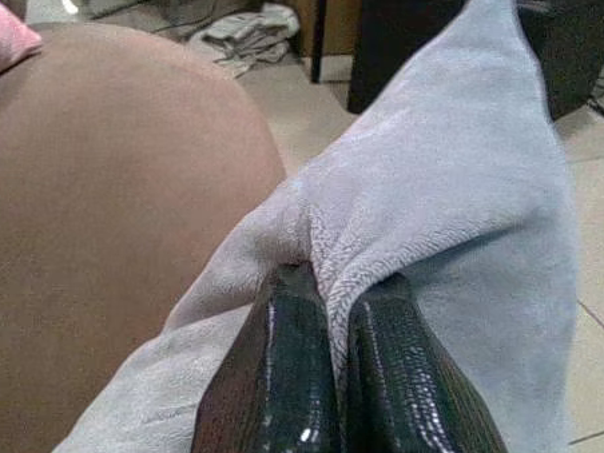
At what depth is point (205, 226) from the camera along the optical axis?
36.9 centimetres

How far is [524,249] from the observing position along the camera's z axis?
110mm

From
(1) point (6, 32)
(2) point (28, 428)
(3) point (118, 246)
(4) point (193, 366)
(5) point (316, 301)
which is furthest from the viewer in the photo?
(1) point (6, 32)

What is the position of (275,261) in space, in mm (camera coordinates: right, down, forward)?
(-5, 7, 108)

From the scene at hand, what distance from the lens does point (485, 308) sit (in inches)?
4.18

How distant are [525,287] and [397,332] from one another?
0.052 metres

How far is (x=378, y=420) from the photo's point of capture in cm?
6.2

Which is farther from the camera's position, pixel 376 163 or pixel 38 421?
pixel 38 421

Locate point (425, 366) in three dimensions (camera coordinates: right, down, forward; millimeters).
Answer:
(15, 17, 66)

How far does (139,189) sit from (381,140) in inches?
11.06

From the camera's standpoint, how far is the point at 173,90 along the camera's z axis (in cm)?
51.4

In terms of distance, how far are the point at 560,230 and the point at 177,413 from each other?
8.7cm

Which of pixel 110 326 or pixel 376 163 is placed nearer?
pixel 376 163

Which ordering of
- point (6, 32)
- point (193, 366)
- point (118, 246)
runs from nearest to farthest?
point (193, 366) < point (118, 246) < point (6, 32)

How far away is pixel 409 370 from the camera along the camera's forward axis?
0.065 meters

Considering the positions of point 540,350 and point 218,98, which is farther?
point 218,98

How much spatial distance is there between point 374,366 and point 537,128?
0.106m

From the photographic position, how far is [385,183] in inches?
4.24

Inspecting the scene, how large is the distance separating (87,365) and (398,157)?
22.8 cm

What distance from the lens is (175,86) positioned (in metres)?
0.522

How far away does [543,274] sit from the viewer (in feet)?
0.377

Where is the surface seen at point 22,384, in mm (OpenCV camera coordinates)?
(-140, 79, 268)

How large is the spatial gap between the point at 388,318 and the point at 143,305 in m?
0.263
